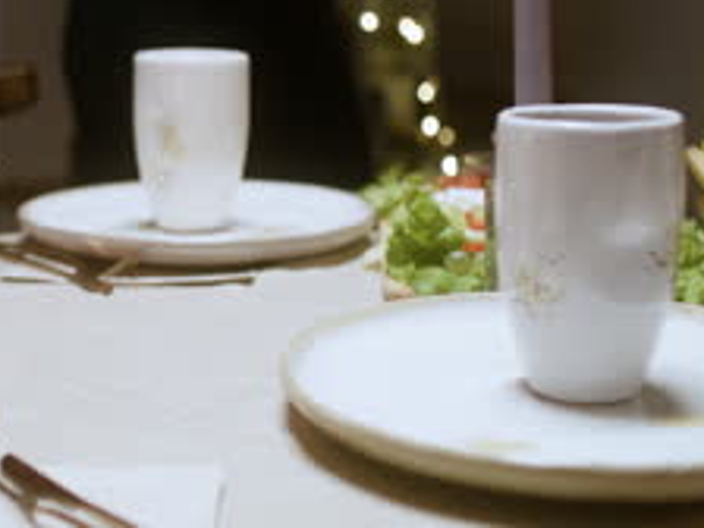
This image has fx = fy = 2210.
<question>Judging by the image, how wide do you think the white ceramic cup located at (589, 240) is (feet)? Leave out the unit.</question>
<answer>0.3</answer>
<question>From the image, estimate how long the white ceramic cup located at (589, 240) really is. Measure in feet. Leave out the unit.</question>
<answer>0.5</answer>
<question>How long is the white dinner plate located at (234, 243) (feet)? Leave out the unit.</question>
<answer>0.8</answer>
